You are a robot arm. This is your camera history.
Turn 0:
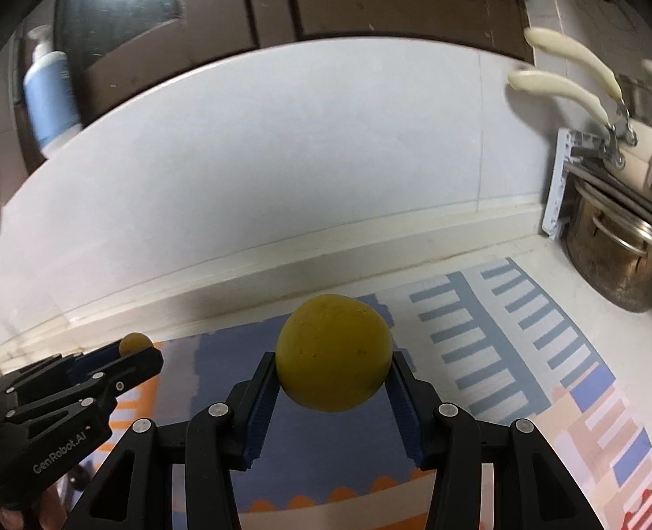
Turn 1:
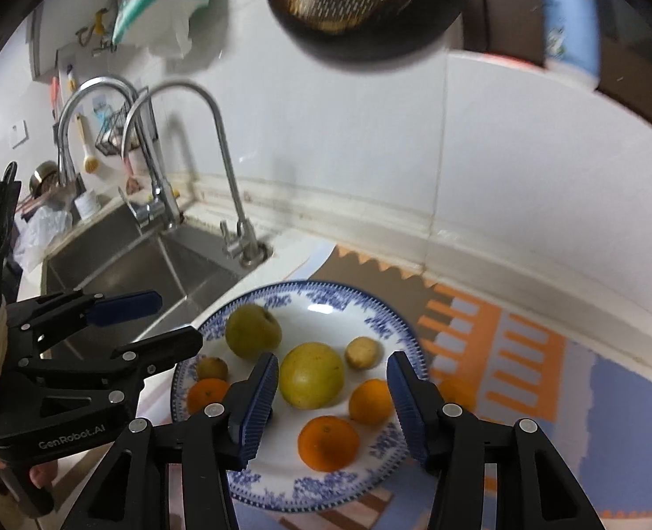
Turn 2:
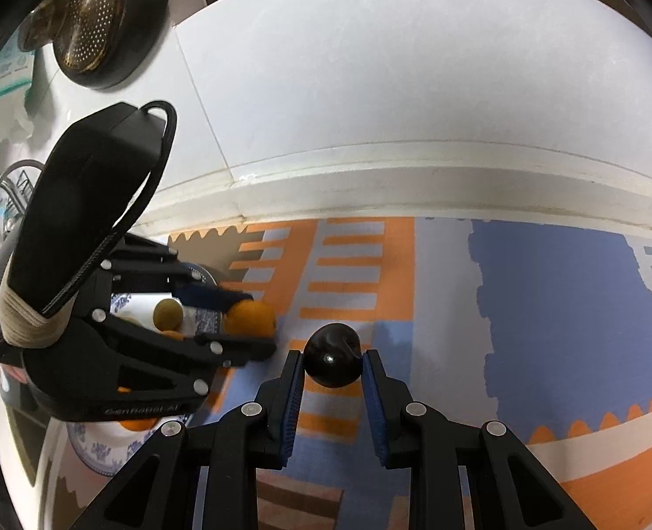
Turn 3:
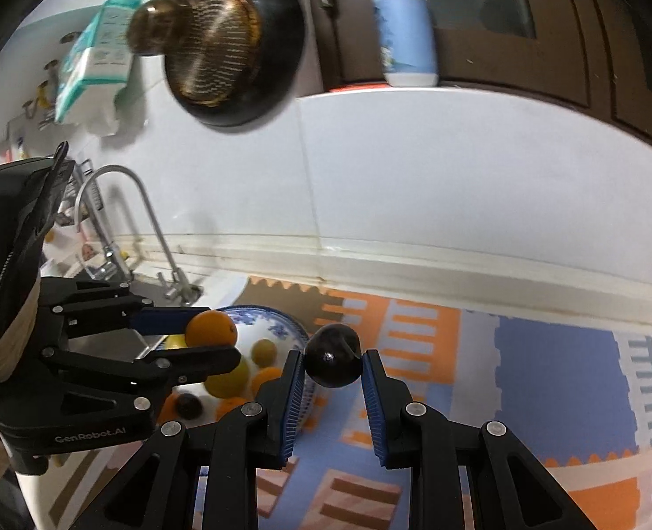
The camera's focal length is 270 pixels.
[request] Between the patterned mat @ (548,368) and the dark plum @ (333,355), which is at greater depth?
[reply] The patterned mat is farther.
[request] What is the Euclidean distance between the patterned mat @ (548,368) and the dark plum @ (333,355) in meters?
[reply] It's about 0.254 metres.
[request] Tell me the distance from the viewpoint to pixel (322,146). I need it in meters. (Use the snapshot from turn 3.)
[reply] Estimated at 0.296 metres.
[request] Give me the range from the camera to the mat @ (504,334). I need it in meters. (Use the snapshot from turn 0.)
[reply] Estimated at 0.203 metres.
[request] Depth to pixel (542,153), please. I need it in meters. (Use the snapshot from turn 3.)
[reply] About 0.197 metres.
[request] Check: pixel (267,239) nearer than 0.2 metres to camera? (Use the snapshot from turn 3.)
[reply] No.
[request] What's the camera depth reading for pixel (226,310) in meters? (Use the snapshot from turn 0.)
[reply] 0.285 metres, roughly.
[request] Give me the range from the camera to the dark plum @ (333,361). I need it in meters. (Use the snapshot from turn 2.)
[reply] I'd say 0.111 metres.
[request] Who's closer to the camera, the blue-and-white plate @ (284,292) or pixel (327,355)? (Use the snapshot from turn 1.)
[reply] Should be pixel (327,355).
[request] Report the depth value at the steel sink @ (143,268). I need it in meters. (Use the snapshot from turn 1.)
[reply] Close to 0.409 metres.
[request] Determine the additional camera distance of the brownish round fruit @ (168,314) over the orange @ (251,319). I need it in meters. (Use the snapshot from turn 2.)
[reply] It's 0.027 metres deeper.
